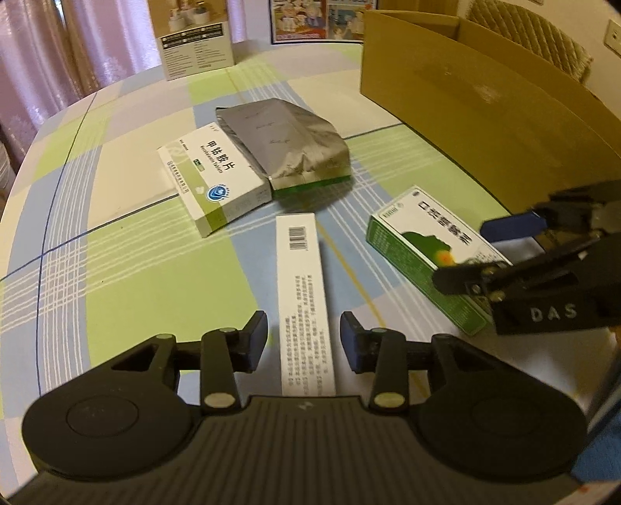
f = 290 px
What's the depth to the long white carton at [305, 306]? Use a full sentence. In camera coordinates, the long white carton at [305, 306] has a depth of 15.7 cm.
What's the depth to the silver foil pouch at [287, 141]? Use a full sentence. In camera coordinates, the silver foil pouch at [287, 141] has a depth of 21.9 cm.
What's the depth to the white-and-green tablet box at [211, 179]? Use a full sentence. In camera coordinates, the white-and-green tablet box at [211, 179] has a depth of 23.7 cm.
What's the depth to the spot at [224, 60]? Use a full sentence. In camera coordinates, the spot at [224, 60] has a depth of 42.2 cm.
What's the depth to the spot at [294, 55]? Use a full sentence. In camera coordinates, the spot at [294, 55] has a depth of 45.8 cm.
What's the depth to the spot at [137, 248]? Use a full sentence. In camera coordinates, the spot at [137, 248] has a depth of 22.8 cm.
